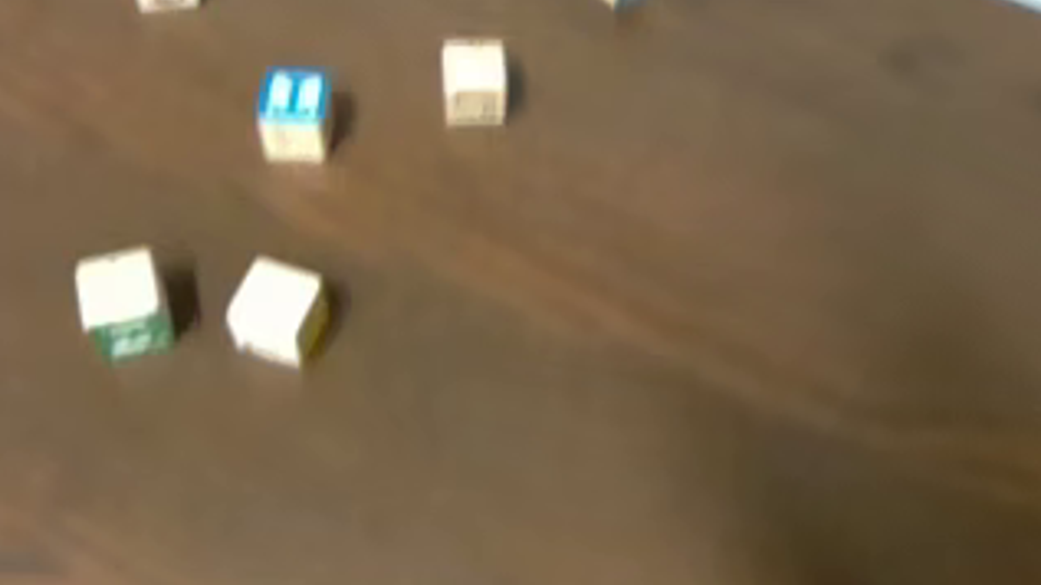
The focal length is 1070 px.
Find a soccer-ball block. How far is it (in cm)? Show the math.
Location: (297, 87)
Edges: (293, 70), (293, 159)
Size in pixels = 159 - 70 = 89 px
Physical size ≈ 4.2 cm
Distance = focal length × physical size / size in pixels = 1070 × 4.2 / 89 = 50.5 cm
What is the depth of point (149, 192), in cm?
50.8
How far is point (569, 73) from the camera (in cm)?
58.7
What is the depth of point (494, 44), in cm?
54.5
